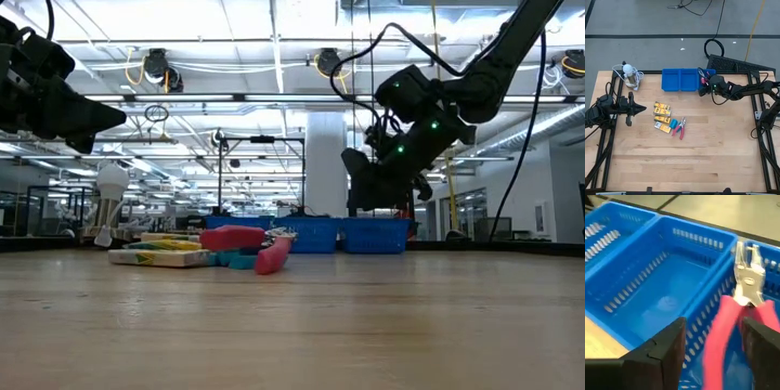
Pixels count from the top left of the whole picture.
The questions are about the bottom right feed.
Q: The gripper must shift which way to line up with the tray at (630, 276), left or right?
A: left
Q: How far should I advance the hand so its fingertips are level with the tray at (630, 276)? Don't use digits.
A: twelve centimetres
